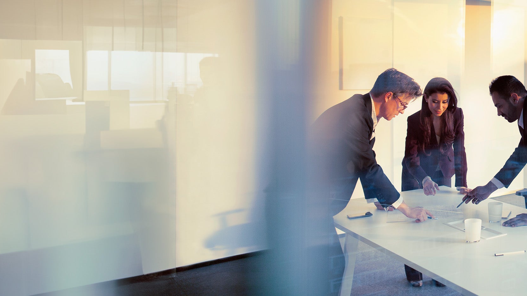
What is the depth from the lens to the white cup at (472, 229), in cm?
151.5
